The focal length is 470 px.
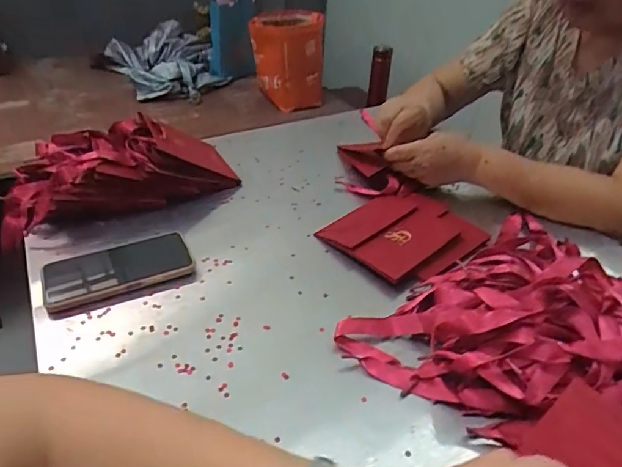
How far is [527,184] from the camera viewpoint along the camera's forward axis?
26.94 inches

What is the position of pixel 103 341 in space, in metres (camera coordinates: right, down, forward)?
(-0.212, 0.111, 0.484)

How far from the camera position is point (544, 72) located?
84.7 centimetres

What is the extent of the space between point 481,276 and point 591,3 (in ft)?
1.51

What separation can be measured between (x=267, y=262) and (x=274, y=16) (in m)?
1.43

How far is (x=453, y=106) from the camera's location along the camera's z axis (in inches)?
38.12

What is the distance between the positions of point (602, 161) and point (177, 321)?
0.70 metres

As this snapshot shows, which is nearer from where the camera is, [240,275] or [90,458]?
[90,458]

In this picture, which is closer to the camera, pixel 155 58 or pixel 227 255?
pixel 227 255

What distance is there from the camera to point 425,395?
1.456 ft

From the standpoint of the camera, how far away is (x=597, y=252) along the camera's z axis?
2.104 ft

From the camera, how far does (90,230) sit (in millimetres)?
646

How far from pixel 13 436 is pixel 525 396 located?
39.0cm

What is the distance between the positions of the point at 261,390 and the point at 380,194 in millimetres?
356

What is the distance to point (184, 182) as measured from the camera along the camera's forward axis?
665 millimetres

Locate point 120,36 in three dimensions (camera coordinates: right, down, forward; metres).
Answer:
(-0.691, -0.715, 1.720)

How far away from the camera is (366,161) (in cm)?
74.0

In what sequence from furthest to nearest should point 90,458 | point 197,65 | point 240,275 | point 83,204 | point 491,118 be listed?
1. point 197,65
2. point 491,118
3. point 83,204
4. point 240,275
5. point 90,458

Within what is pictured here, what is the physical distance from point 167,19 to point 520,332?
1.58 m

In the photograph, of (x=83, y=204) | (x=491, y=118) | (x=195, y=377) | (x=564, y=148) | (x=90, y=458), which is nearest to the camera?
(x=90, y=458)

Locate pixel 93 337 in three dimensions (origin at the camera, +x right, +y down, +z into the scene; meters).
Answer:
(-0.223, 0.107, 0.485)

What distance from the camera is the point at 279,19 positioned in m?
1.73

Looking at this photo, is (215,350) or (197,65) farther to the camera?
(197,65)
